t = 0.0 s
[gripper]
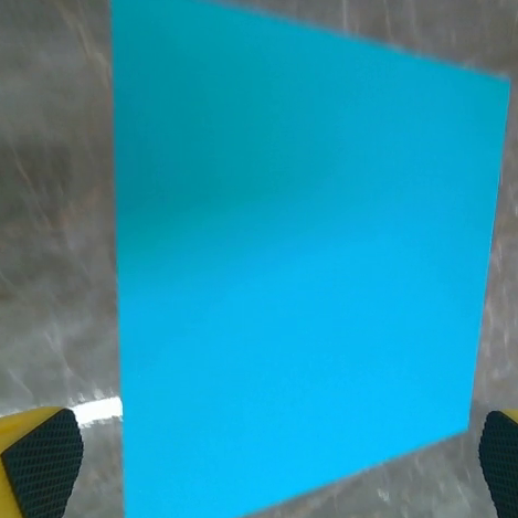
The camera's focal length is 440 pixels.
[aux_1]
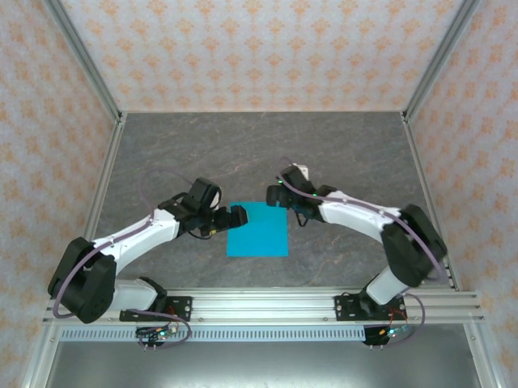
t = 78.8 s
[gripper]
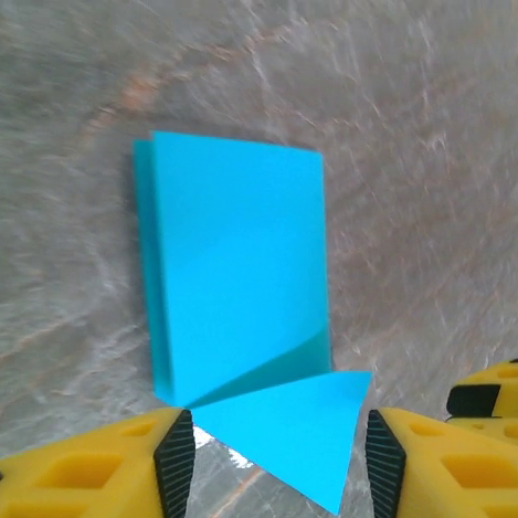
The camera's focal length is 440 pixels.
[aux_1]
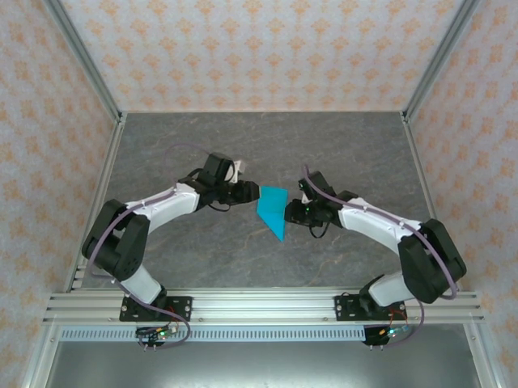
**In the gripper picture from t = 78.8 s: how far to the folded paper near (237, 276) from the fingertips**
0.091 meters.

